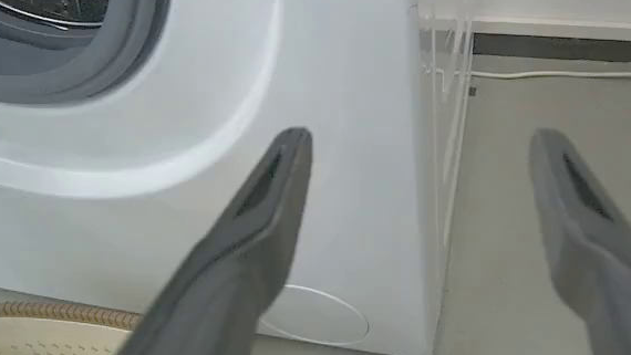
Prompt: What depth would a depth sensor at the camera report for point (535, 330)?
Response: The depth of point (535, 330) is 55.6 centimeters.

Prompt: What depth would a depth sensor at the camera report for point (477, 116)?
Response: Measured from the camera, point (477, 116) is 77.0 centimeters away.

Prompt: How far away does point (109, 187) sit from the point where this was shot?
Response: Point (109, 187) appears at a camera distance of 45.3 centimeters.

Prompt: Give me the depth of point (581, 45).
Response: The z-distance from the camera to point (581, 45) is 77.7 centimeters.

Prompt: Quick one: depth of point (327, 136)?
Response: The distance between the lens and point (327, 136) is 32.7 centimeters.

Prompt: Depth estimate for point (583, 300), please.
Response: The image puts point (583, 300) at a depth of 8.0 centimeters.

